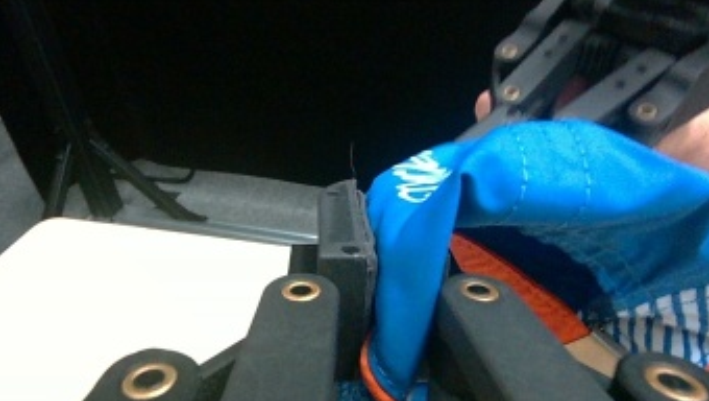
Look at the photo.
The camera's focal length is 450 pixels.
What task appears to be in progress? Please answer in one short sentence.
A fabric item appears to be being handled with grippers.
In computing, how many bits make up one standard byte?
Eight bits
From the camera, how far is the blue fabric located at <557, 195>, in m?
0.08
Give me the range from the camera to pixel <587, 3>. I need it in m.
0.18
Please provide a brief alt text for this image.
Blue fabric item between dark grippers
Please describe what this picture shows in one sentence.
A bright blue fabric item with white stitching and orange edging is held up by dark grippers beside a white surface, with a black background behind it.
